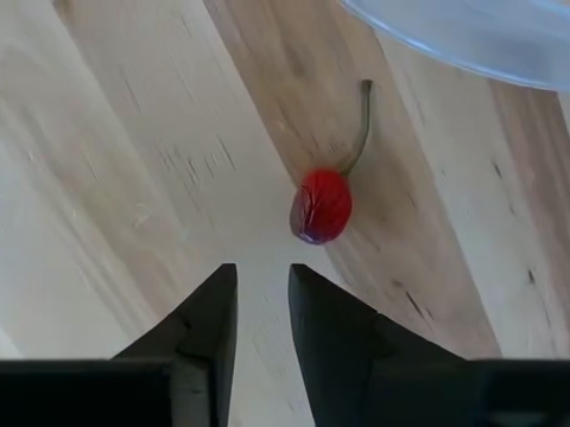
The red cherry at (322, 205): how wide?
around 2.0 centimetres
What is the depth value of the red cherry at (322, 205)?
around 12.8 centimetres
